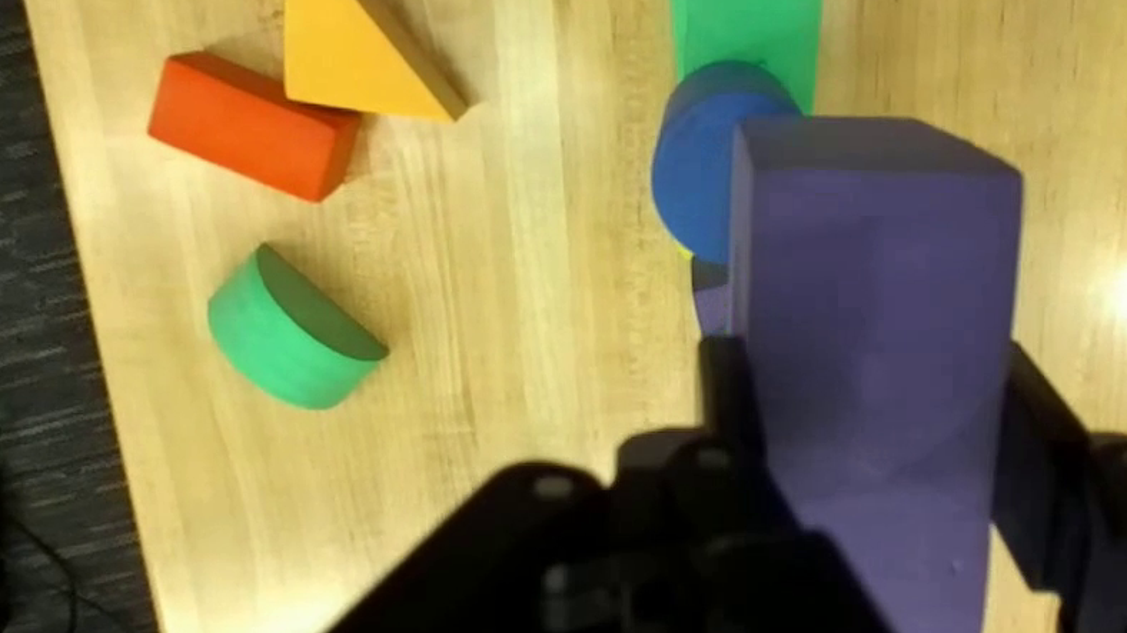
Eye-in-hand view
If image x increased to the left instead, would the x of the red block at (251, 123) minus the x of the purple block at (887, 280) be negative or positive?
Positive

After a quarter turn clockwise of the image, which of the red block at (251, 123) or the green half-round at (285, 340) lies closer to the right edge?
The red block

Reading the image from its left edge, does the purple block at (887, 280) come later than the red block at (251, 123)?
Yes

Adding atmospheric haze in post, where far objects fade toward gray, which of the yellow-orange triangle at (348, 37) or the purple block at (887, 280) would keep more of its original color?
The purple block

